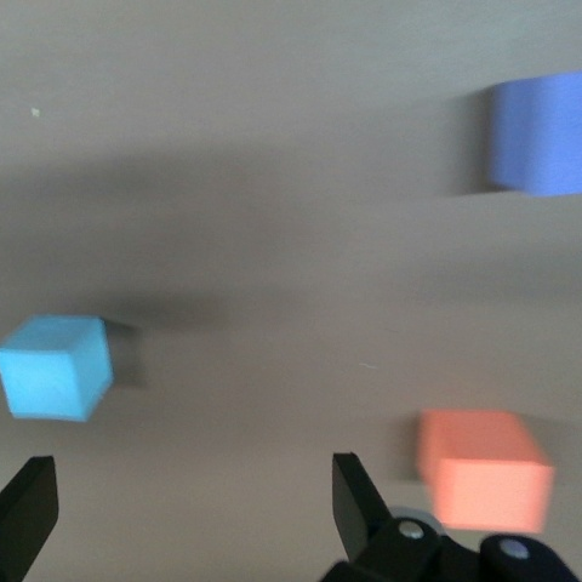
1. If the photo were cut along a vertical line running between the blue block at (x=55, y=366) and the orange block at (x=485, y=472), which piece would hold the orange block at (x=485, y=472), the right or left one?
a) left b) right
b)
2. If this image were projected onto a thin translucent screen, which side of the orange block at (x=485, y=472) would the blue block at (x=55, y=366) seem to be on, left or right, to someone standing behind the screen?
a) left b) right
b)
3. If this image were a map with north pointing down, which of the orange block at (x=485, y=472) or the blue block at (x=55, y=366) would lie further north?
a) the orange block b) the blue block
a)
